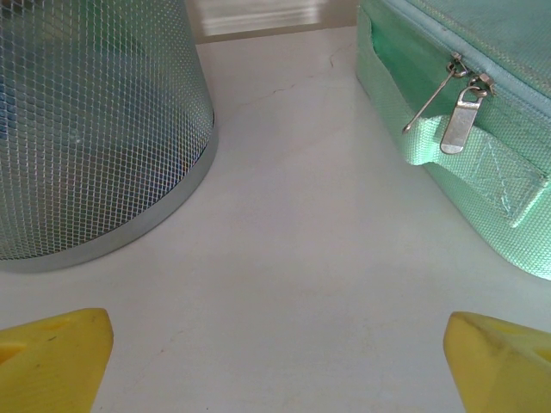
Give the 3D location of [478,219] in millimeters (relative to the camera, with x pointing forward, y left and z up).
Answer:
(179, -109, -7)

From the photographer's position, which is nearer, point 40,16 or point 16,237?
point 40,16

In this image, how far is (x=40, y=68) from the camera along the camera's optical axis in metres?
0.138

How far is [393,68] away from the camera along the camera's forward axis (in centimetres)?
20.1

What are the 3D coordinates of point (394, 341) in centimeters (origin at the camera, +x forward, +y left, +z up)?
(15.6, -5.6, -6.3)

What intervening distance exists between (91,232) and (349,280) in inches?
6.09

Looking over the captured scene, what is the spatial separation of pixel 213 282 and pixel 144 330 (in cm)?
4.3

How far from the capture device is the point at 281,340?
0.539 feet

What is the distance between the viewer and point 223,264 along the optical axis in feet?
0.646

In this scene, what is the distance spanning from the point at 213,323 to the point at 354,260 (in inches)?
3.24

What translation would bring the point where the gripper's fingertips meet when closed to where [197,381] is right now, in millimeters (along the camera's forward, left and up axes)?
(64, 37, -49)

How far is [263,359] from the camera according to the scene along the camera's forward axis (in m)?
0.160

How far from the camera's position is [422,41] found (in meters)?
0.169

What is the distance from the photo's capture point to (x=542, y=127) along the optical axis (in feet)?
0.404

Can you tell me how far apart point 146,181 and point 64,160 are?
0.158 ft

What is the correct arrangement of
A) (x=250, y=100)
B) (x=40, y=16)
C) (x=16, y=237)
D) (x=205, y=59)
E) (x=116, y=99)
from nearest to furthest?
(x=40, y=16), (x=116, y=99), (x=16, y=237), (x=250, y=100), (x=205, y=59)

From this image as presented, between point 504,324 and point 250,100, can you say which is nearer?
point 504,324

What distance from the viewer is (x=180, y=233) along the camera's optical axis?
21.7 centimetres

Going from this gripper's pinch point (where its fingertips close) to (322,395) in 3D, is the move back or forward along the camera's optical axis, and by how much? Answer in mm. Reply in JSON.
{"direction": "forward", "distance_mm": 53}

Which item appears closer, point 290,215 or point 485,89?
point 485,89

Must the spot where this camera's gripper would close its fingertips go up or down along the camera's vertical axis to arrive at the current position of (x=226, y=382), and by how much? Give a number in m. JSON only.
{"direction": "down", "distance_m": 0.048}

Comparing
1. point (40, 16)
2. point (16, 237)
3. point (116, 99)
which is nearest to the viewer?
point (40, 16)

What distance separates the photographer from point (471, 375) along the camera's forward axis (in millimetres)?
83

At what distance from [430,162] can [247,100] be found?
0.557 ft

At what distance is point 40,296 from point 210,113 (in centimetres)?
16.6

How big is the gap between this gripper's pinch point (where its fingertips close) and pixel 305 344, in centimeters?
7.6

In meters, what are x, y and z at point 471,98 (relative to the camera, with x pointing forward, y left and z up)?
(0.146, -0.086, 0.047)
